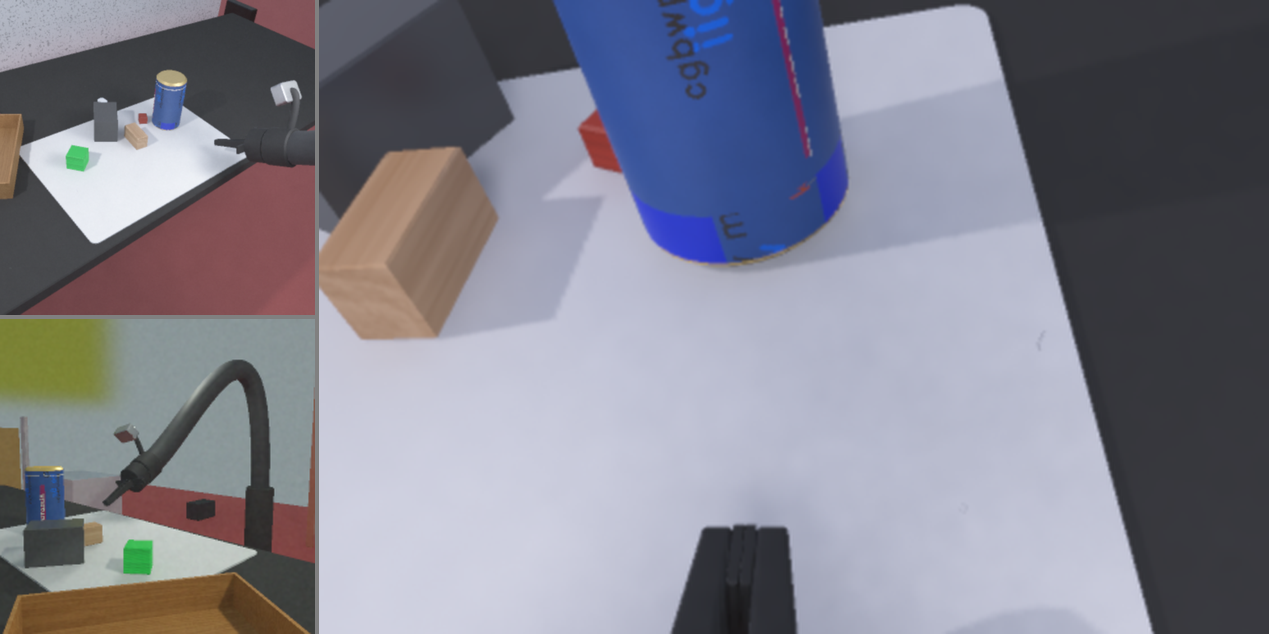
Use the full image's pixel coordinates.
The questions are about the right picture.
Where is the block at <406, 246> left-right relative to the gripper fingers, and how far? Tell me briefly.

Probably 10 centimeters left.

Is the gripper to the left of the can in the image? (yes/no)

no

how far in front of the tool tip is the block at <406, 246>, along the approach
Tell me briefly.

Roughly 11 centimeters.

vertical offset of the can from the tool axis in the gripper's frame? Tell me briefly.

10 centimeters up.

